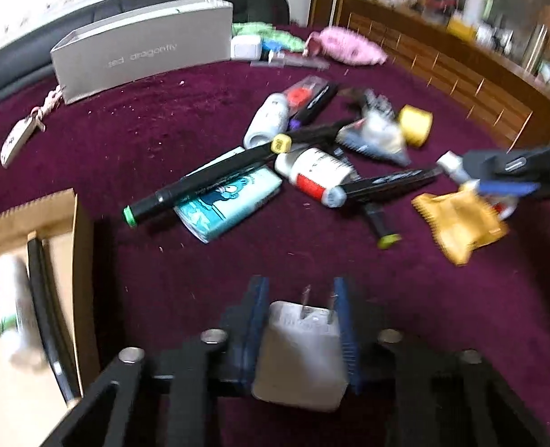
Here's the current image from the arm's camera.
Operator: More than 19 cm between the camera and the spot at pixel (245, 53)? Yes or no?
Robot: Yes
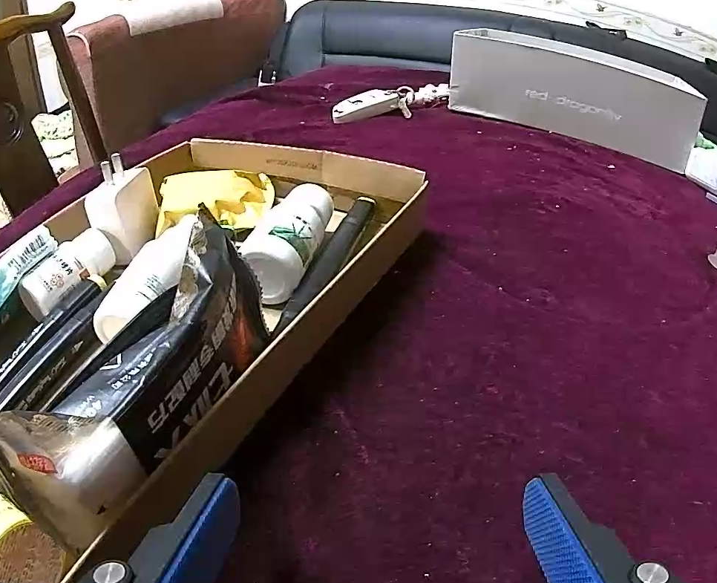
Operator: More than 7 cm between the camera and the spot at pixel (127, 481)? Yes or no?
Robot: Yes
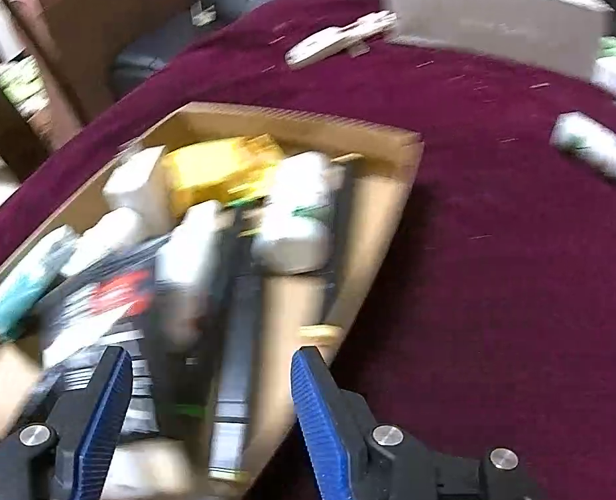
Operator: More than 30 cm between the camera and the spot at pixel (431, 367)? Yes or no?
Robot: No
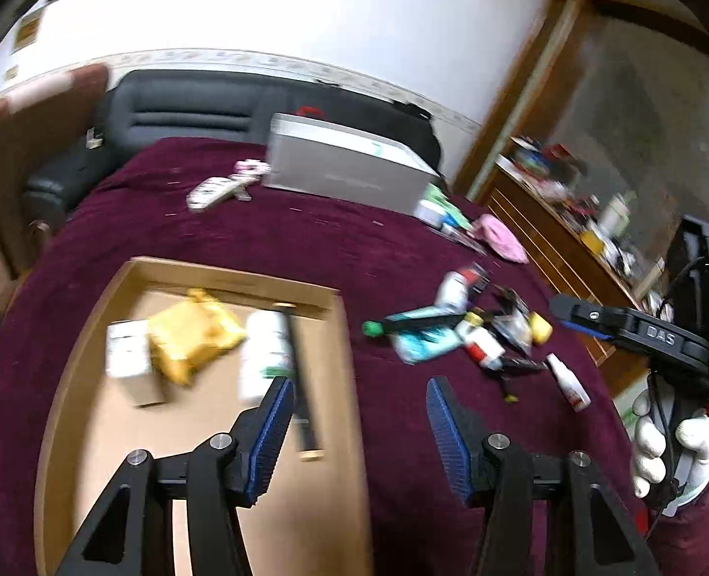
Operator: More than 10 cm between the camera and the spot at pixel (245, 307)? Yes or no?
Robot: Yes
